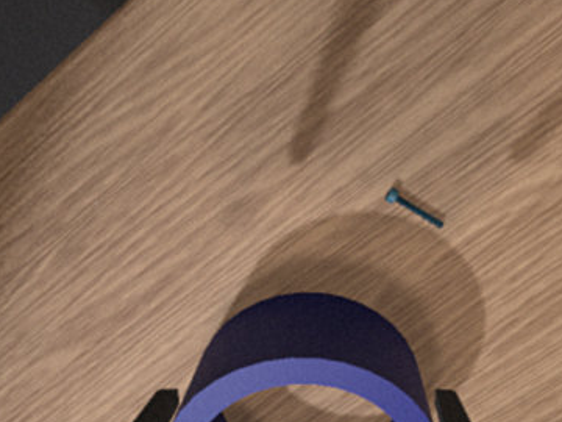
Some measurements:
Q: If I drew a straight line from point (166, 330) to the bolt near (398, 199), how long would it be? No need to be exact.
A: Just about 11 cm.
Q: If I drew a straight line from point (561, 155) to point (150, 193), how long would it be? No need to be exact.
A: Just about 15 cm.
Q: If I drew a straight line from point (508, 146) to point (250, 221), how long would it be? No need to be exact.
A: Just about 10 cm.
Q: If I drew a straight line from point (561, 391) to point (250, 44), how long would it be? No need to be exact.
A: Just about 19 cm.
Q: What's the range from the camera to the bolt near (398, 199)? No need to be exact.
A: Approximately 18 cm.
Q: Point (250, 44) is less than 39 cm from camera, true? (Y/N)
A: Y
